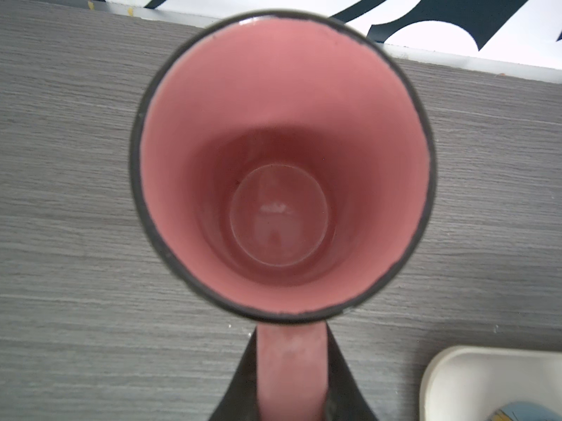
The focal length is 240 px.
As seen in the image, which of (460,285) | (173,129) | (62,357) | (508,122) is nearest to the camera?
(173,129)

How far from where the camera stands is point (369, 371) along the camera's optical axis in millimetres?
163

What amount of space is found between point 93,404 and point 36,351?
48mm

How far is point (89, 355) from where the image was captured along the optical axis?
0.157 metres

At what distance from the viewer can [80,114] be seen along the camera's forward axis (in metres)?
0.186

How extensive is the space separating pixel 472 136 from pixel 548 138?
0.076 m

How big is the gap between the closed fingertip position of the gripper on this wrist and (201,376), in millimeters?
98

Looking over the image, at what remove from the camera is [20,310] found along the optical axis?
0.160 metres

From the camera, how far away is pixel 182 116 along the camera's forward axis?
0.069 metres

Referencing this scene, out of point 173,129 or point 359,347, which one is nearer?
point 173,129

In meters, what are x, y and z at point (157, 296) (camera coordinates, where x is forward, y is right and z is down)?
(0.165, -0.083, 0.054)

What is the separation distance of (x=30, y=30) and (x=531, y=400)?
1.522ft

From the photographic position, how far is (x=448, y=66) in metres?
0.214

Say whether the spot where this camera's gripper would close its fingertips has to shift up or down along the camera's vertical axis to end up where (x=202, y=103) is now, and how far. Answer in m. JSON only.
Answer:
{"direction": "up", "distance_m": 0.079}

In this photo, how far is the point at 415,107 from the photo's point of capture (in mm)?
59

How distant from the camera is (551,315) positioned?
176mm

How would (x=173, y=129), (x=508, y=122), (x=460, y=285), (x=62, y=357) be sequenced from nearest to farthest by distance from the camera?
(x=173, y=129) → (x=62, y=357) → (x=460, y=285) → (x=508, y=122)

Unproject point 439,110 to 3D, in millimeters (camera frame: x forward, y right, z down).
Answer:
(204, 142, -84)

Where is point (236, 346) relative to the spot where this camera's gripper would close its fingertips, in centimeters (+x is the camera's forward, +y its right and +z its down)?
(6.5, -3.2, 3.8)

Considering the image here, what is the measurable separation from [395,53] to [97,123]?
0.270m

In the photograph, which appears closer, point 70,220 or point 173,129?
point 173,129

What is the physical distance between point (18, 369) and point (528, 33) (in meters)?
0.473

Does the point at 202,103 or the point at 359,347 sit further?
the point at 359,347

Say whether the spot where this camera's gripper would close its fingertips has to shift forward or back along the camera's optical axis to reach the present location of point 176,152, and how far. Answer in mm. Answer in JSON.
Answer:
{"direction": "back", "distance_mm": 25}

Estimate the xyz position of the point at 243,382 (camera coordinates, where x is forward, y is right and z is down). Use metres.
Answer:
(0.063, -0.010, 0.042)

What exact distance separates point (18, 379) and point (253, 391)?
0.617ft

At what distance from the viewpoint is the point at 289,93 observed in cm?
8.0
